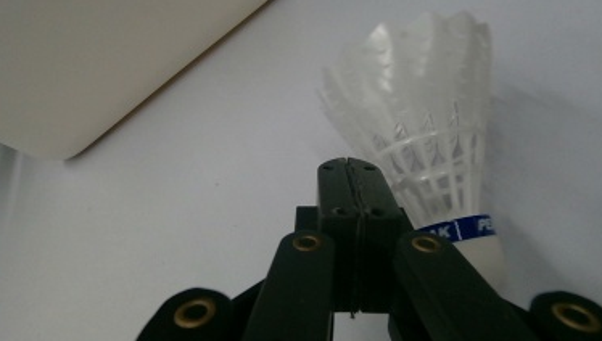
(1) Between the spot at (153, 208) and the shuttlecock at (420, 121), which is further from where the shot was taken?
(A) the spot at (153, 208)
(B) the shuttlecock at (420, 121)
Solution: (A)
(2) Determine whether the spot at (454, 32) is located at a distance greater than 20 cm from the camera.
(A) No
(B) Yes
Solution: (A)
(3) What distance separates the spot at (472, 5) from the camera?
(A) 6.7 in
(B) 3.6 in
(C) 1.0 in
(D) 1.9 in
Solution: (A)
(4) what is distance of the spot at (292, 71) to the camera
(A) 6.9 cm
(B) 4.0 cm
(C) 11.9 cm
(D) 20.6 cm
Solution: (D)
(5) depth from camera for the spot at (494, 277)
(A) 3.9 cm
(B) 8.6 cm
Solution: (B)
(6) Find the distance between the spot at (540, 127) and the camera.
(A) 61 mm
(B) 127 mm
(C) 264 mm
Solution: (B)
